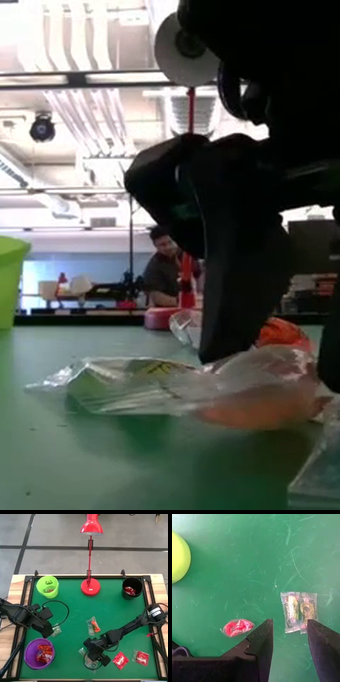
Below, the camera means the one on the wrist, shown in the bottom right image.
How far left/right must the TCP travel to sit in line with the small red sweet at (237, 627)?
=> left by 85 millimetres
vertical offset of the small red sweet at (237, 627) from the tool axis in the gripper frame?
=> down by 92 millimetres
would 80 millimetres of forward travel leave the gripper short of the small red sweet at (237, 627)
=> yep
